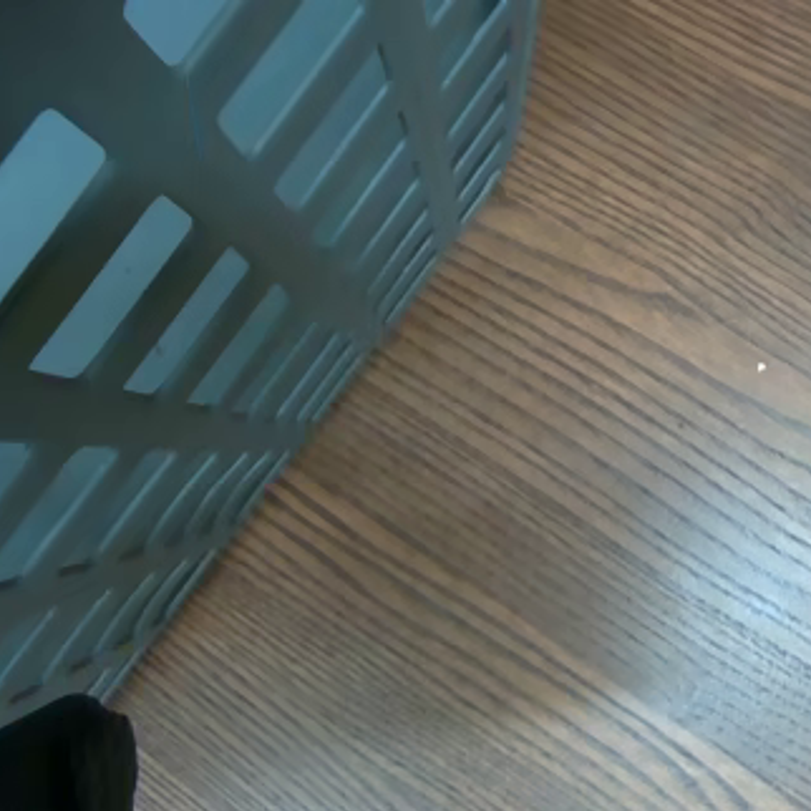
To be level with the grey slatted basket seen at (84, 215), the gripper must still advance 3.2cm.
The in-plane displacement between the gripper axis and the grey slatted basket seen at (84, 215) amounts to 5.1cm left and 5.5cm up.
